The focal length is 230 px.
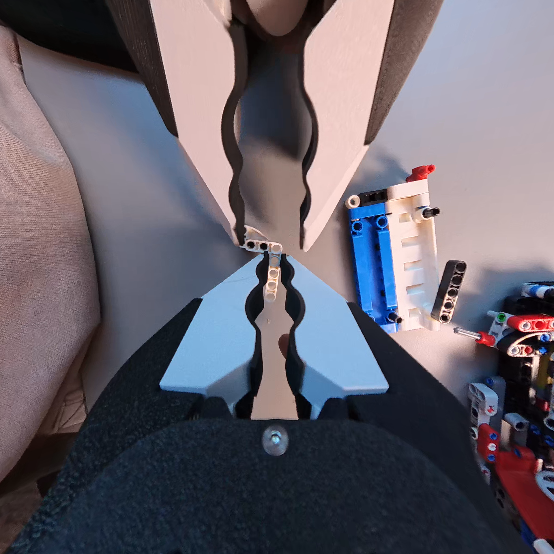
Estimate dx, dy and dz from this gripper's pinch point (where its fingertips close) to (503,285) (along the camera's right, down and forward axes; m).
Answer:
(0.156, 0.020, 0.008)

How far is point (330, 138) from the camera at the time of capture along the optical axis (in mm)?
90

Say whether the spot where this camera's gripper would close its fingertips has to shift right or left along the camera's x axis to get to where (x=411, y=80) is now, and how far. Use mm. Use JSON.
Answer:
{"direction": "right", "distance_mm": 84}

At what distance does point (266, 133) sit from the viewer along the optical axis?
0.508 feet

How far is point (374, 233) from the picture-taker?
0.517 ft

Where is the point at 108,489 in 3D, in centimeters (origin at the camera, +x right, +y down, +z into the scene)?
(-3.1, 3.9, 4.3)

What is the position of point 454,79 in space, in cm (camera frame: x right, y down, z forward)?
(11.0, -12.2, 14.4)

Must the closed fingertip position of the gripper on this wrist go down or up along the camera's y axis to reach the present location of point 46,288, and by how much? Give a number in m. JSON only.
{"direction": "down", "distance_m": 0.022}

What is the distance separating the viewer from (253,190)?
6.32 inches

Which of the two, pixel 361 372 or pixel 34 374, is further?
pixel 34 374

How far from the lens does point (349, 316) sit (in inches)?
3.44

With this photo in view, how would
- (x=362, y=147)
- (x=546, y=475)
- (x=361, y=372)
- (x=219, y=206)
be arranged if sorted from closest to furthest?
(x=361, y=372) → (x=362, y=147) → (x=219, y=206) → (x=546, y=475)

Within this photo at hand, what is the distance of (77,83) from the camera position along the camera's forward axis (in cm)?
15.6

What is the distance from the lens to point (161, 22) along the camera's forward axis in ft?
0.235

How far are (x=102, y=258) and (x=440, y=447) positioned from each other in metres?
0.213

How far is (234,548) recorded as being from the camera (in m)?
0.037

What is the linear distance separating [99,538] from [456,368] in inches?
8.26

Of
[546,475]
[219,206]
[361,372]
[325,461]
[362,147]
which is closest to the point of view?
[325,461]

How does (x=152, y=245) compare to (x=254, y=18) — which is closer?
(x=254, y=18)

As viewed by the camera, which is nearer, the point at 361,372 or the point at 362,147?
the point at 361,372

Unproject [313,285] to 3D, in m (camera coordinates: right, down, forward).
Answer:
(0.016, 0.004, 0.104)

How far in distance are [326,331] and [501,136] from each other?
0.584 feet

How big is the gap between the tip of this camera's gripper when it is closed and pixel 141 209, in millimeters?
104

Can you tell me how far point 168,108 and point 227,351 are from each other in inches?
3.59

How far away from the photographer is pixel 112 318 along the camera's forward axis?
180mm

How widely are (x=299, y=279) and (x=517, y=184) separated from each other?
16.4cm
